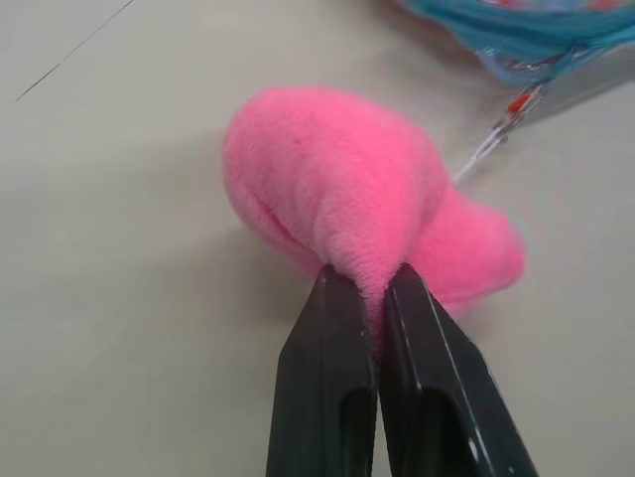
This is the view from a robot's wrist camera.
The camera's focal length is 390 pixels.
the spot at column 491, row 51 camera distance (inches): 7.3
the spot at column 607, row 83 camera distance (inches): 7.4
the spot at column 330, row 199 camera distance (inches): 3.1
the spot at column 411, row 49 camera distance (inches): 8.1
